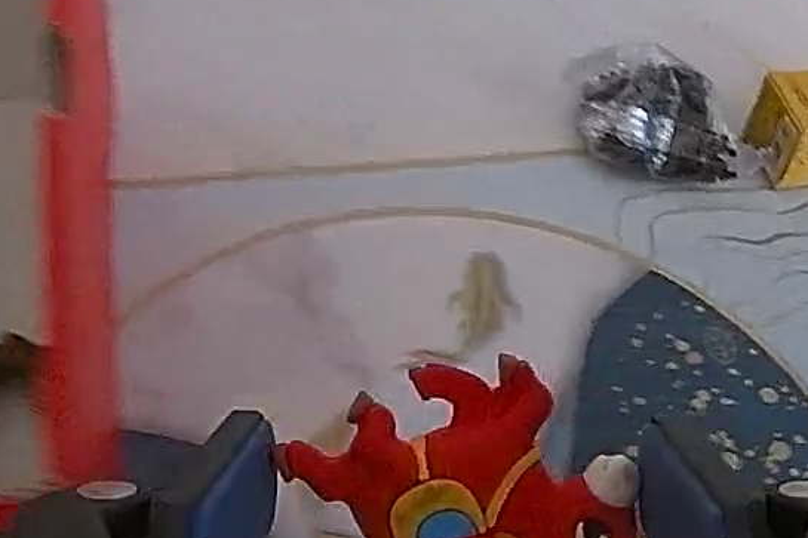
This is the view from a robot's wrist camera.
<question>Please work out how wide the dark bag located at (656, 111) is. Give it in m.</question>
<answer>roughly 0.047 m</answer>
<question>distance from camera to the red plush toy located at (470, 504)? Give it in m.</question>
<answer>About 0.144 m from the camera.</answer>
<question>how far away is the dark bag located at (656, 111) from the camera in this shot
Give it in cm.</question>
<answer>It's about 37.4 cm away.</answer>
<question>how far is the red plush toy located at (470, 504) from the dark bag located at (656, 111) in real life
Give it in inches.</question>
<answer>My estimate is 9.8 in.</answer>
